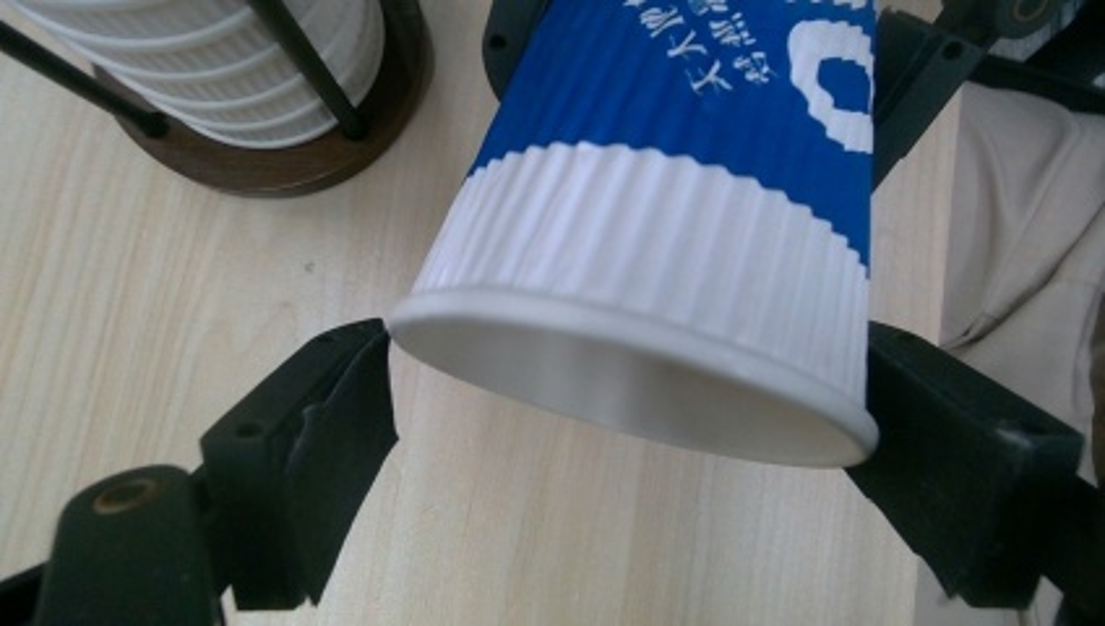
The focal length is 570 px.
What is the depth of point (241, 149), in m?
0.18
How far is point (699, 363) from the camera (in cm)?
6.0
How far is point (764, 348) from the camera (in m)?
0.06
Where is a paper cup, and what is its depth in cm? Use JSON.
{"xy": [639, 293], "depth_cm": 6.1}
